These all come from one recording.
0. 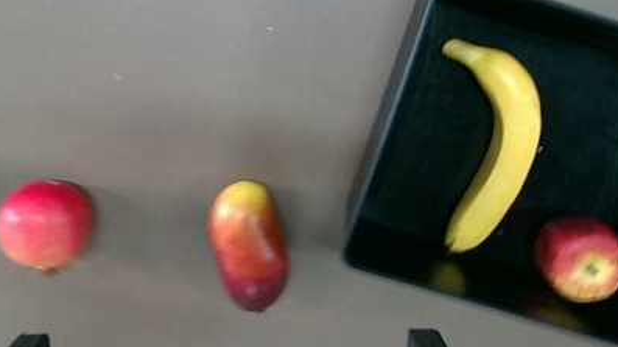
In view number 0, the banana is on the right.
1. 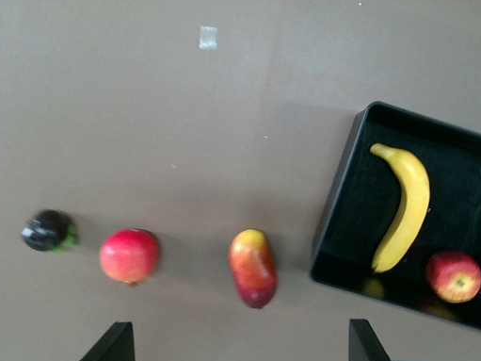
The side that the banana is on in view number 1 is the right.
